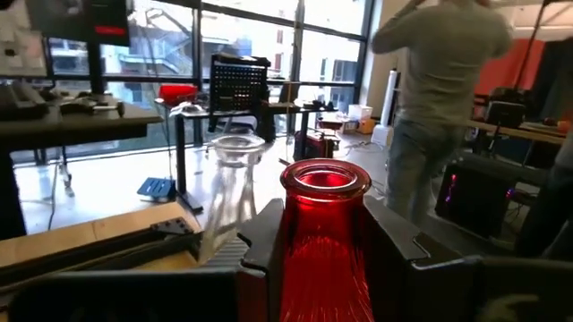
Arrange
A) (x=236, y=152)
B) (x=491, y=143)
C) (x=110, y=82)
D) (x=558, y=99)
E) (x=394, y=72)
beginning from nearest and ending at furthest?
1. (x=236, y=152)
2. (x=491, y=143)
3. (x=110, y=82)
4. (x=558, y=99)
5. (x=394, y=72)

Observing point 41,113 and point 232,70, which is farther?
point 232,70

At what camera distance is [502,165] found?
2288 mm

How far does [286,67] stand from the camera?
13.937 feet

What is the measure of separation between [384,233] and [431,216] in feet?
9.034

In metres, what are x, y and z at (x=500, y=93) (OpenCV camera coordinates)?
(1.881, -0.609, 2.604)

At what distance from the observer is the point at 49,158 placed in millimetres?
2755

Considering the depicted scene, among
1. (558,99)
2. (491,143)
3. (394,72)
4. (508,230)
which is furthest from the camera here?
(394,72)

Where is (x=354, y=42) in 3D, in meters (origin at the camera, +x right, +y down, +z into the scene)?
(1.081, -2.044, 4.999)

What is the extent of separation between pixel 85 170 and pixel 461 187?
3380 mm

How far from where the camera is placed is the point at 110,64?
118.07 inches

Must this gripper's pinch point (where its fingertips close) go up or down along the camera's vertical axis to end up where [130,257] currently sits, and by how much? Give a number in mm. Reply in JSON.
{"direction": "down", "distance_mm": 135}

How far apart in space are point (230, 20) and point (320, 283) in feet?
12.997

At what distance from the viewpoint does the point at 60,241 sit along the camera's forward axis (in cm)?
50.0

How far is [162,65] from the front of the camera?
3.262m

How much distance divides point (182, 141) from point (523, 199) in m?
2.753

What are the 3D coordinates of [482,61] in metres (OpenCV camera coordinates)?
(0.784, -0.411, 1.188)

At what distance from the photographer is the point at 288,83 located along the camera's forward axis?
9.084 ft

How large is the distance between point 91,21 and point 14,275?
66.1 cm

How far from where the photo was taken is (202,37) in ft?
11.149

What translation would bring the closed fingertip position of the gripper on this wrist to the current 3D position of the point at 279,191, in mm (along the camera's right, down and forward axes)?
(-127, 272, 2601)

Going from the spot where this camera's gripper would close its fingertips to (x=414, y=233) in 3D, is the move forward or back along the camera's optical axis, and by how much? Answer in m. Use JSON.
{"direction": "back", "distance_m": 0.034}

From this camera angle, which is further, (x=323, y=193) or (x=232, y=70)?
(x=232, y=70)

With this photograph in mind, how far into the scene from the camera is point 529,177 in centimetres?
217.0

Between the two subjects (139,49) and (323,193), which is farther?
(139,49)

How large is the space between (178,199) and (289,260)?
8.196ft

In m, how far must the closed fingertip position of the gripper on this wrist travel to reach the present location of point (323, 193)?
0.020
